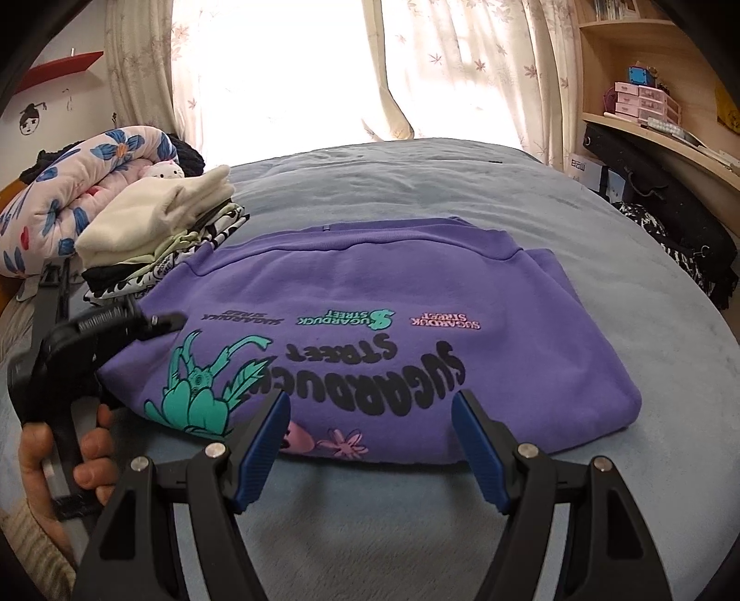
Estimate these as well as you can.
Which is at less depth: the spot at column 164, row 299 or the spot at column 204, row 339?
(1) the spot at column 204, row 339
(2) the spot at column 164, row 299
=> 1
Which sits further from the lens, the purple sweatshirt at column 370, row 332 or the spot at column 573, row 238?
(1) the purple sweatshirt at column 370, row 332
(2) the spot at column 573, row 238
=> 2
How far into the scene is the spot at column 266, row 459, counting from the camera?
(1) 8.2 centimetres
(2) 4.5 centimetres
(3) 2.5 centimetres
(4) 14.9 centimetres
=> 1
does the camera sit more than 20 centimetres from the spot at column 368, row 501
(1) Yes
(2) No
=> 2
Say whether the spot at column 596, row 392 is located less than 8 centimetres from the camera that shot this.
(1) Yes
(2) No
=> 2
